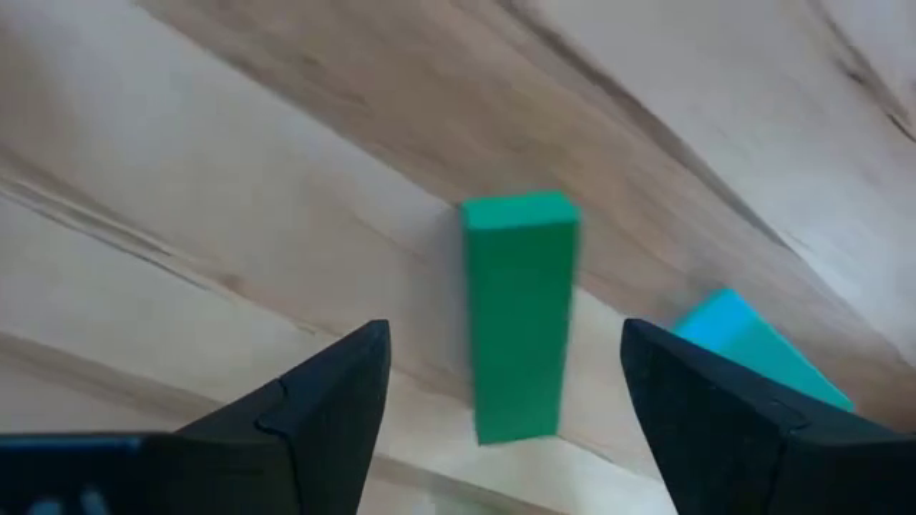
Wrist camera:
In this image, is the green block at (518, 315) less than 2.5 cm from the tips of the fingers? Yep
